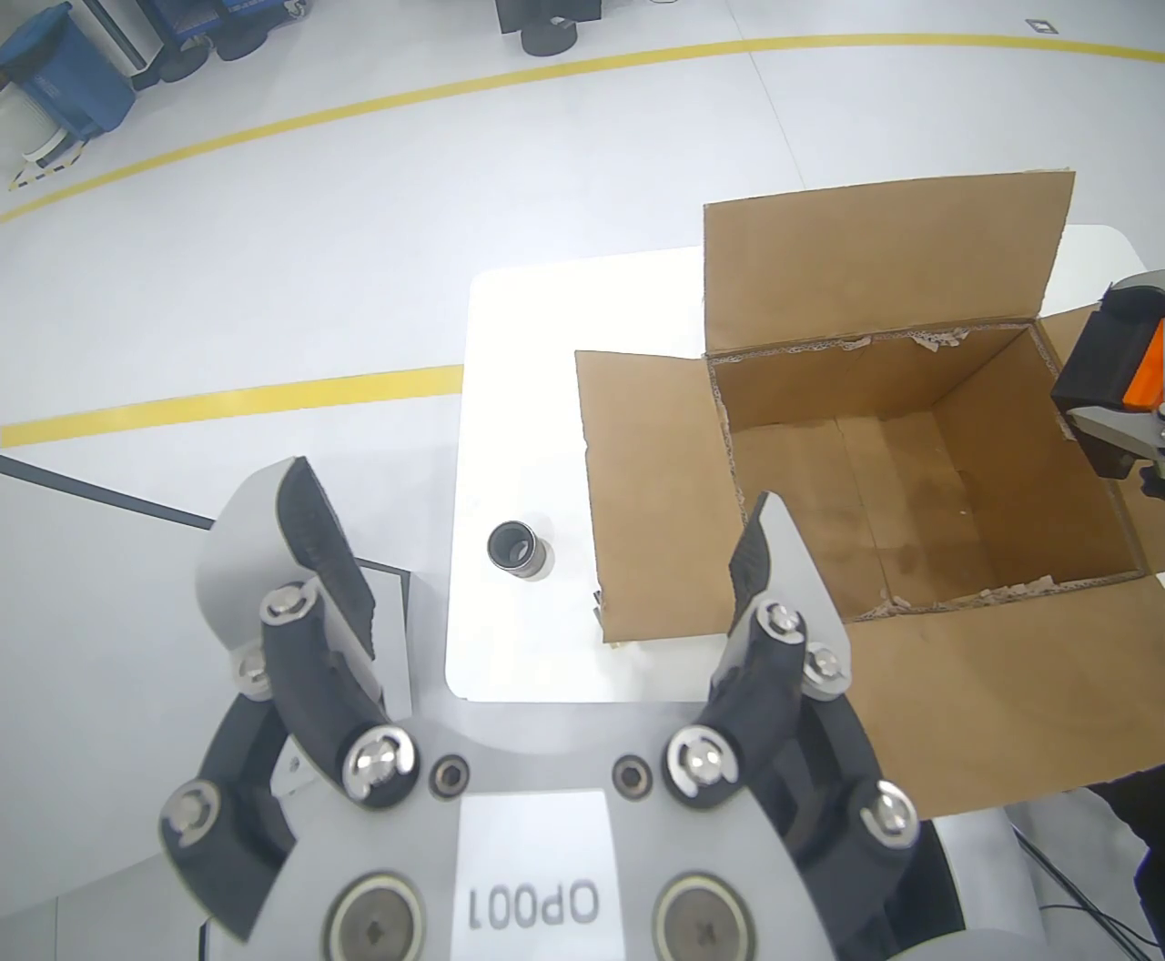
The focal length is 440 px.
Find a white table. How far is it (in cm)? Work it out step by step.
Location: (518, 381)
Edge pixels: (577, 260), (586, 702)
Apparent size = √((586 - 577)² + (702 - 260)²) = 442 px
Real size ≈ 58.4 cm
Depth = focal length · real size / apparent size = 440 · 58.4 / 442 = 58.1 cm
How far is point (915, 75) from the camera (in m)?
1.54
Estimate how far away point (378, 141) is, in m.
1.76
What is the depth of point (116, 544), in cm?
41.3
